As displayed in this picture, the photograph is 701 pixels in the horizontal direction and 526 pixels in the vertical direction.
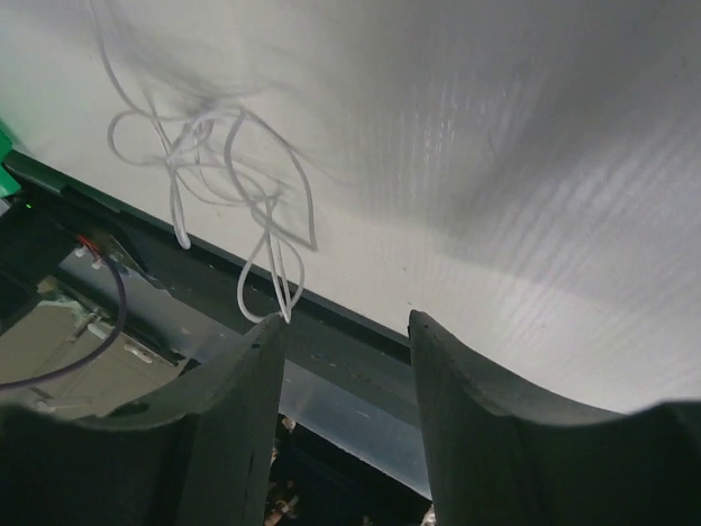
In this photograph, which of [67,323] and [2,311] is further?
[67,323]

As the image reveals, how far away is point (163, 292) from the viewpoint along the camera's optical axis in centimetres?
46.9

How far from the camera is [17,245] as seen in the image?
1.217 ft

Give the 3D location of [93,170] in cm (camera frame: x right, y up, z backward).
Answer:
(-17.2, 6.2, -29.3)

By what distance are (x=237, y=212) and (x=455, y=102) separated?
14.7 cm

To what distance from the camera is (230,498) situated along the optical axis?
8.1 cm

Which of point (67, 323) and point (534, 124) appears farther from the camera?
point (67, 323)

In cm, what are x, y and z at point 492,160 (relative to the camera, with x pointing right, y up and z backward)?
(4.0, 2.9, -12.2)

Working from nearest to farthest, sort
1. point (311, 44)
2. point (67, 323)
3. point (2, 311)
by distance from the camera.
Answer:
1. point (311, 44)
2. point (2, 311)
3. point (67, 323)

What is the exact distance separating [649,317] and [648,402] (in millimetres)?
61

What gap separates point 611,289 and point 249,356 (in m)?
0.11

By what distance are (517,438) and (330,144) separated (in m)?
0.12

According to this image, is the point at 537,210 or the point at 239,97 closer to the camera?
the point at 537,210

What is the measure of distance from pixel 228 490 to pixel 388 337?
0.19 m

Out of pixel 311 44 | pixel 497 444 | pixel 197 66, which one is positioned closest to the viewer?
pixel 497 444

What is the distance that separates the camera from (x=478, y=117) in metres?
0.11

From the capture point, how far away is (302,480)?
901 millimetres

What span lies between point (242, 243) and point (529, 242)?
0.17 meters

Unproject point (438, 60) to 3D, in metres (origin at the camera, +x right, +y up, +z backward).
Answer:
(0.021, 0.049, -0.107)

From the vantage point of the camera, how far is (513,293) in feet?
0.54

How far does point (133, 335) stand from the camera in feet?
2.48

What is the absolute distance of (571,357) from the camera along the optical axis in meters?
0.18

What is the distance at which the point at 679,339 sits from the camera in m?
0.14
